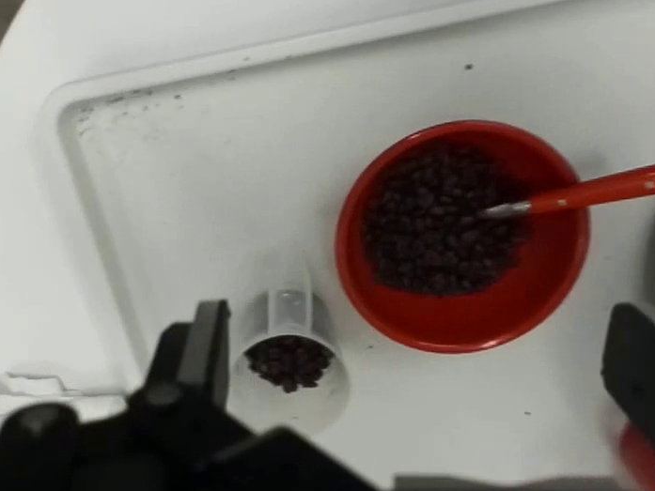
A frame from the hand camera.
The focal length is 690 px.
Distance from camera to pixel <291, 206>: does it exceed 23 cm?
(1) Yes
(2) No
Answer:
1
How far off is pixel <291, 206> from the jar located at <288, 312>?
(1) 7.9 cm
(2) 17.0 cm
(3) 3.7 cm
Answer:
1
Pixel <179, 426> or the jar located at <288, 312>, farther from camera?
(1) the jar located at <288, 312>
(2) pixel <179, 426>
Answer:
1
